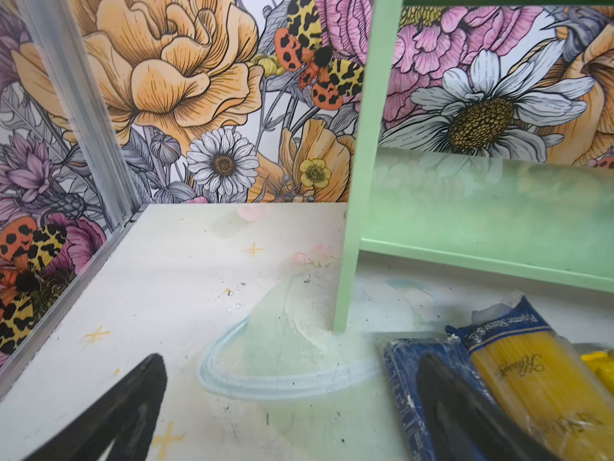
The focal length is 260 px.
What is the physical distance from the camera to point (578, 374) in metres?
0.199

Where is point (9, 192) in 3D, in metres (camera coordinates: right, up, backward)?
(-0.345, 0.041, -0.279)

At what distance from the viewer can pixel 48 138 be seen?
0.327 metres

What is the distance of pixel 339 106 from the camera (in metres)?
0.420

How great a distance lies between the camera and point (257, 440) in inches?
8.15

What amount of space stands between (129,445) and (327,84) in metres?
0.434

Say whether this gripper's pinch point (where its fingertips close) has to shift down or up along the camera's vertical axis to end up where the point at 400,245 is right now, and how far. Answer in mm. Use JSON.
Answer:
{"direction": "up", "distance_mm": 38}

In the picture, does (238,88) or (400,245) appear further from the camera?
(238,88)

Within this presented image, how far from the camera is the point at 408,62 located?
39.5 centimetres

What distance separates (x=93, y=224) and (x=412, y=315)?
49.7 centimetres

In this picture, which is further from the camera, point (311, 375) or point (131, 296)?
point (131, 296)

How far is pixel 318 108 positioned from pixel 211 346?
0.356 metres

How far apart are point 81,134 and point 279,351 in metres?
0.422

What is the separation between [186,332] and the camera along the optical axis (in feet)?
0.891

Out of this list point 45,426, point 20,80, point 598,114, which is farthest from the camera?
point 598,114

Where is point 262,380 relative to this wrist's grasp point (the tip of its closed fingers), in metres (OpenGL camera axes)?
(-0.036, -0.081, -0.145)

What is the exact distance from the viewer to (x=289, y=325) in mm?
285

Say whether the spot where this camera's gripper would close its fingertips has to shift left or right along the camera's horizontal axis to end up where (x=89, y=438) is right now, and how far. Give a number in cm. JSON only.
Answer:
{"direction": "left", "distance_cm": 4.5}

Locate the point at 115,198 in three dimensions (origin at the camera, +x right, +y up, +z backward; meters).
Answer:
(-0.346, 0.055, -0.447)

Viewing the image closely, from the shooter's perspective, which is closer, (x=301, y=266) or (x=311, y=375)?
(x=311, y=375)

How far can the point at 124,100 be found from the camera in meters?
0.392

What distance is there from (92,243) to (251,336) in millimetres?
337

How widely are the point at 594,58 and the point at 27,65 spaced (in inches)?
31.33

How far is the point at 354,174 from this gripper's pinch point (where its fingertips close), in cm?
11.7

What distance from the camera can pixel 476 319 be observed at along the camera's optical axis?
245 millimetres

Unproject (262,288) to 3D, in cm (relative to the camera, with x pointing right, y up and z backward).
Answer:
(-5.6, -6.6, -32.2)

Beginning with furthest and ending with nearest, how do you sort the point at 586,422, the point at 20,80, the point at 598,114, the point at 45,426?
the point at 598,114 > the point at 20,80 > the point at 45,426 > the point at 586,422
